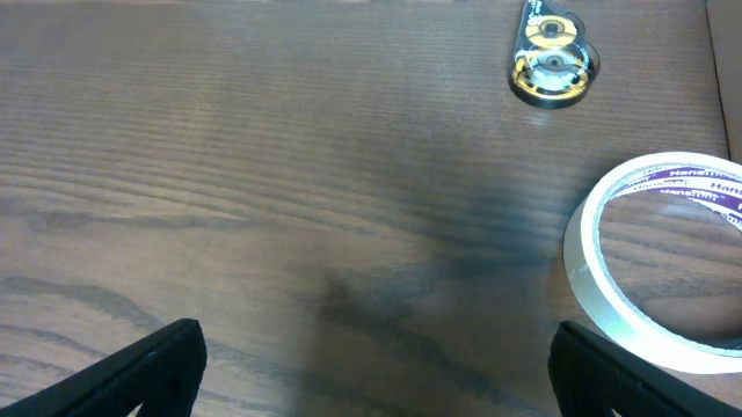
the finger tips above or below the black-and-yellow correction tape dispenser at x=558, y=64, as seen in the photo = Below.
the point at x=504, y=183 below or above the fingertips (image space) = Above.
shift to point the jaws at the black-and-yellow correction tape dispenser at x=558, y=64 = 10 centimetres right, then 5 centimetres up.
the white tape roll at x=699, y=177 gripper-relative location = 15 centimetres right, then 1 centimetre up, then 9 centimetres forward.
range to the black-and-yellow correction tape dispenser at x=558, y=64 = 21 centimetres.
